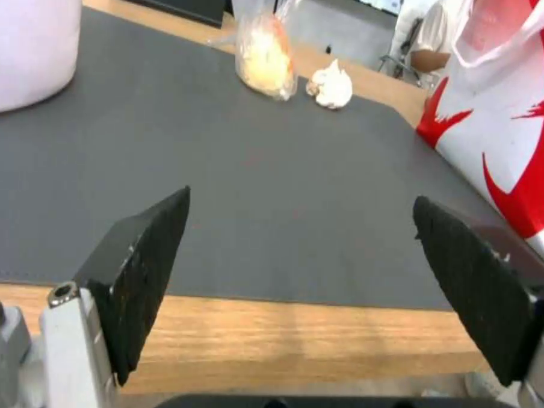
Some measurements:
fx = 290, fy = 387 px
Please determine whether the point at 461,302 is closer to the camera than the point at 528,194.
Yes

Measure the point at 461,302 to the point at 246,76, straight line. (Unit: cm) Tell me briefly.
Straight line: 34.2 cm.

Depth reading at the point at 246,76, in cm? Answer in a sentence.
The camera is 38.9 cm from the point at 246,76.

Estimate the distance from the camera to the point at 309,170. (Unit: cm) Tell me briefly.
30.3 cm or so.

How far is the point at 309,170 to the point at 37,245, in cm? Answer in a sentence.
That's roughly 22.3 cm.

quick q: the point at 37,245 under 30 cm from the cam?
Yes

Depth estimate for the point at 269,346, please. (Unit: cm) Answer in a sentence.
The point at 269,346 sits about 15.9 cm away.

